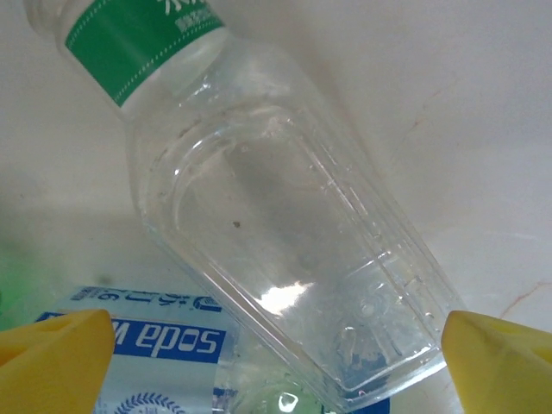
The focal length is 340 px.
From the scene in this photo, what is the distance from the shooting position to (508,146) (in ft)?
0.420

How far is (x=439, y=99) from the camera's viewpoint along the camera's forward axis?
4.88 inches

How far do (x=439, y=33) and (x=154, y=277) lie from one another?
0.511 feet

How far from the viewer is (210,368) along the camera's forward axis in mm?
120

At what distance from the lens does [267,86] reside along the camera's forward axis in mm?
125

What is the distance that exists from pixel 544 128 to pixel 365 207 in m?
0.071

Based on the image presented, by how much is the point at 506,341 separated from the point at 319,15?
0.365 feet

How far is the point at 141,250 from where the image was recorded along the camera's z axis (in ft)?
0.519

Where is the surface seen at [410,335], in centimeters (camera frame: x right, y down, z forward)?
(6.2, 5.9, 15.4)

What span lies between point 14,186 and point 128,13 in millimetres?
102

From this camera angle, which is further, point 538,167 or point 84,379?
point 538,167

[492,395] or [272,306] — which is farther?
[272,306]

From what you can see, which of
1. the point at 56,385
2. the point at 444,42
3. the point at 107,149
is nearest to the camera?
the point at 56,385

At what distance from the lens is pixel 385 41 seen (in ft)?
0.388

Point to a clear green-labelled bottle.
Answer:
(285, 260)

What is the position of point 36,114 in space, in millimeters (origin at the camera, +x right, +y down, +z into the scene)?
(-98, -38, 138)

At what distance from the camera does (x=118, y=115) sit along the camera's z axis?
13.4 cm

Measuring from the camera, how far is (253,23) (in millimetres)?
120
